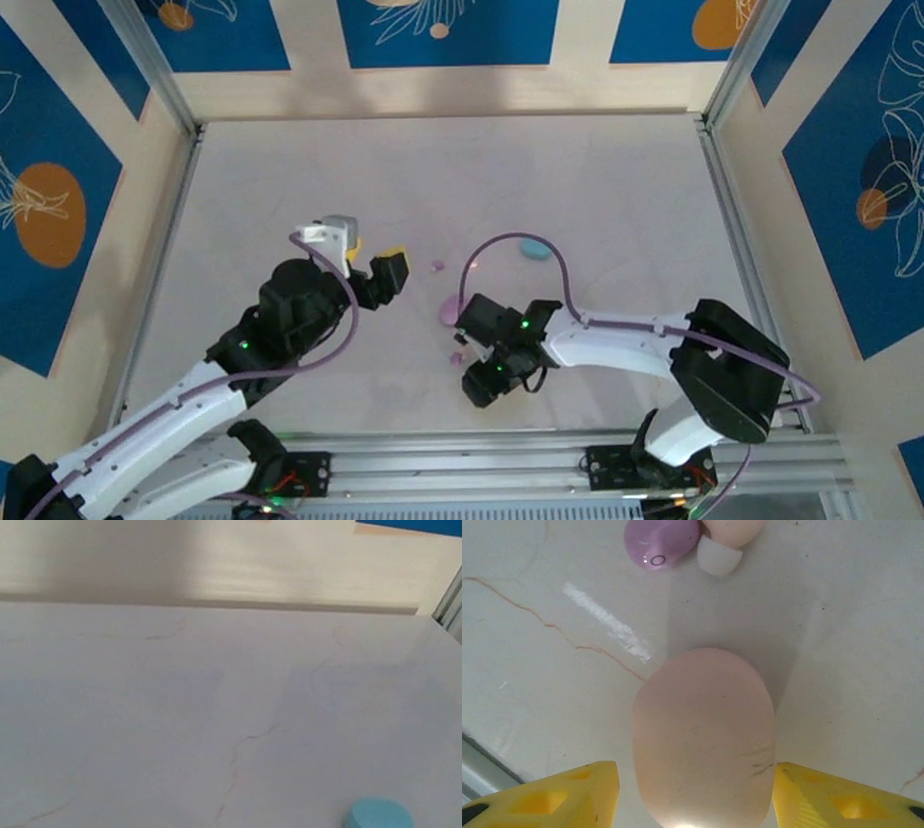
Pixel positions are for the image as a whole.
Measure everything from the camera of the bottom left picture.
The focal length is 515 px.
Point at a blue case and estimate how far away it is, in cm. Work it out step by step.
Location: (377, 823)
Endpoints: (342, 824), (412, 824)
Apparent size = 412 - 342 = 70 px
True size ~ 6.2 cm
Distance = focal length * true size / apparent size = 515 * 6.2 / 70 = 45.6 cm
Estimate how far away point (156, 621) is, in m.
0.599
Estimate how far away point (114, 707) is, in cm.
47.4
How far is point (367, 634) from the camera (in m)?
0.738
